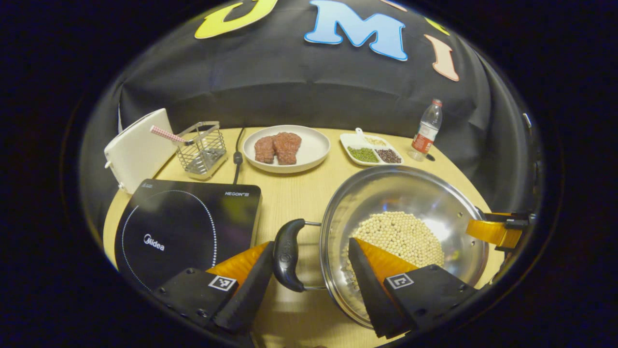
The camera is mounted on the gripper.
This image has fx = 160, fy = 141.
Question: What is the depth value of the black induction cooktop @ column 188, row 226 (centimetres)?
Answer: 14.1 cm.

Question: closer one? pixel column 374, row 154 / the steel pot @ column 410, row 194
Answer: The steel pot @ column 410, row 194.

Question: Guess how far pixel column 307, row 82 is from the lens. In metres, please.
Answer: 0.395 m.

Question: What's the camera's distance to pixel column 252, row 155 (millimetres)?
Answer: 350 mm.

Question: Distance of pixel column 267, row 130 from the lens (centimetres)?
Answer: 42.2 cm.

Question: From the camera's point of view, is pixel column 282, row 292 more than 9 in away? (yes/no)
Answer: No.

